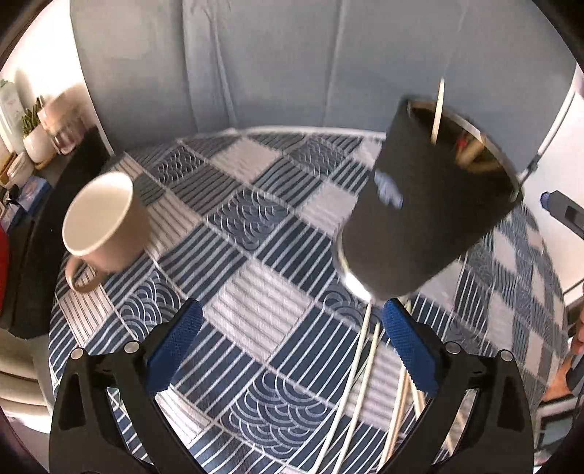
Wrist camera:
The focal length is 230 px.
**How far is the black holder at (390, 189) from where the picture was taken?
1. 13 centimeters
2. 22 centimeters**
1

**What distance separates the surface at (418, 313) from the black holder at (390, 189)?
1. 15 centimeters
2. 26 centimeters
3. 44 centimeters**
1

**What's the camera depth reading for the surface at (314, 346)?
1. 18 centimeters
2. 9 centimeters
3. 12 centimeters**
1

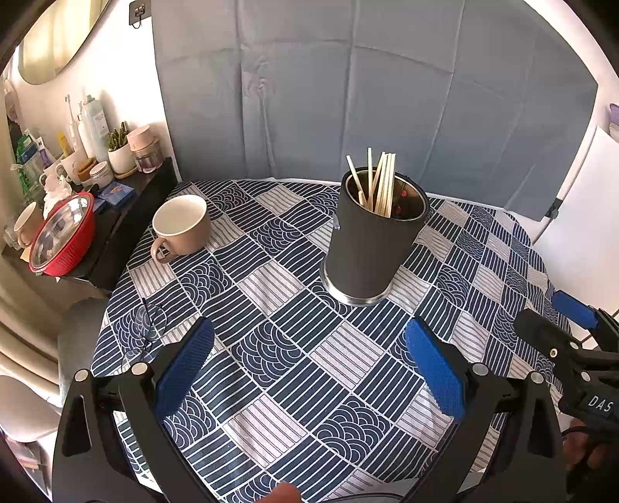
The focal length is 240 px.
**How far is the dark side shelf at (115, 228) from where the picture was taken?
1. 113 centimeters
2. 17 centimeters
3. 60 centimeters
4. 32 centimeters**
4

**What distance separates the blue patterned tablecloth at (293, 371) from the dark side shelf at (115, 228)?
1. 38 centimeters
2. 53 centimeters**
1

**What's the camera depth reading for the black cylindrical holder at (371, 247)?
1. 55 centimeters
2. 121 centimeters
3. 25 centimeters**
3

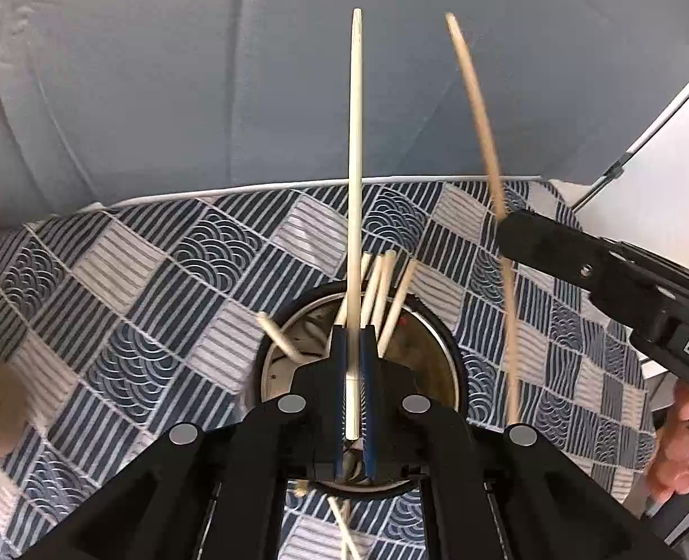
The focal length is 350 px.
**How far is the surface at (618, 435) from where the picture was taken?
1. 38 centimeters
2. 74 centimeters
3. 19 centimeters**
1

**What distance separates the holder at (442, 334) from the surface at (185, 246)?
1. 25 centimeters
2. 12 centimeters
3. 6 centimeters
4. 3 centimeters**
1

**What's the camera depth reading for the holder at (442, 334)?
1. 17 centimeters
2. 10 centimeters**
1

